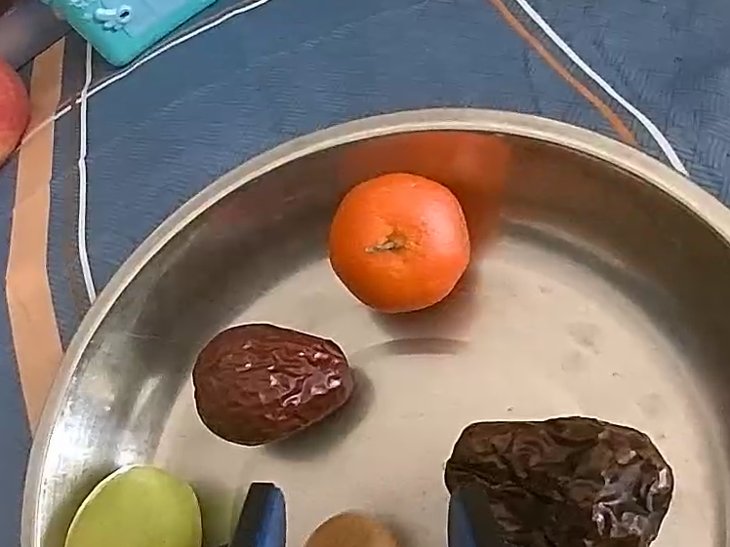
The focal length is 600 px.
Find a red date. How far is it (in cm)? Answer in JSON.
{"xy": [272, 383], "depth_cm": 16.0}
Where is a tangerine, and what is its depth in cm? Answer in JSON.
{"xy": [399, 242], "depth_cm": 15.5}
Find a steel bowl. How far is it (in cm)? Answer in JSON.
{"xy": [729, 228], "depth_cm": 12.9}
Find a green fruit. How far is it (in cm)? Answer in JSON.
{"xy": [133, 544], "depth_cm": 15.0}
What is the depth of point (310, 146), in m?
0.174
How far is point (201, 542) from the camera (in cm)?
16.4
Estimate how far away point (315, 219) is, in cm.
18.6
